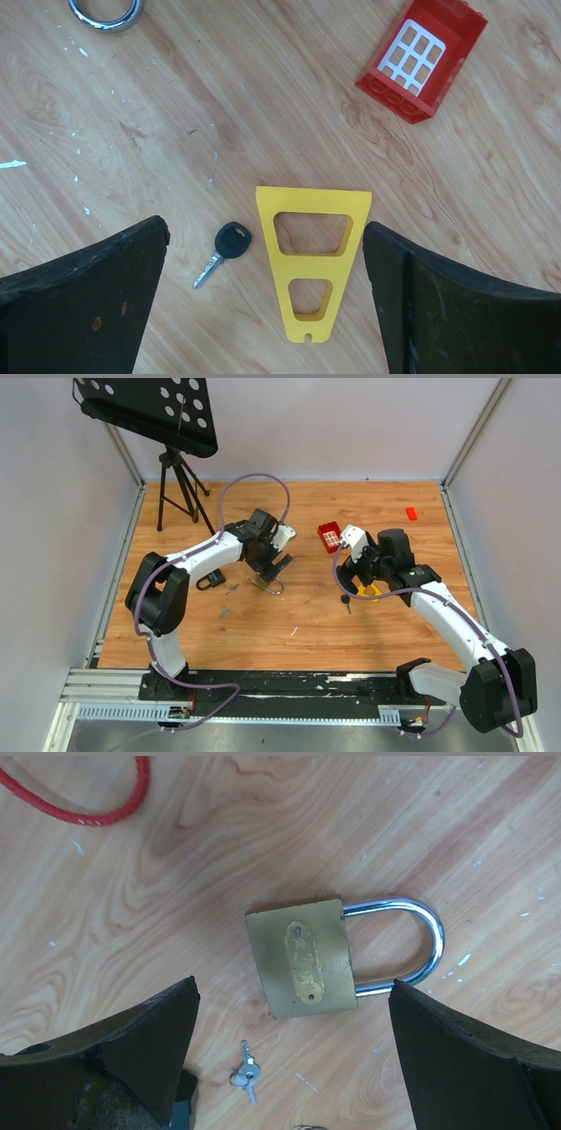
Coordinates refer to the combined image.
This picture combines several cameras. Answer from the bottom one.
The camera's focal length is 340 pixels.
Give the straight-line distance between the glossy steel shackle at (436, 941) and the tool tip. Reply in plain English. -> The glossy steel shackle at (436, 941) lies roughly 8.4 cm from the fingertips.
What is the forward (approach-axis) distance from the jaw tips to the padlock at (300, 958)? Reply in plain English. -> To be level with the padlock at (300, 958), the gripper must still advance 2.6 cm.
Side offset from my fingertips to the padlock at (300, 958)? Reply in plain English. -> To line the gripper up with the padlock at (300, 958), it needs to move 0.4 cm to the right.
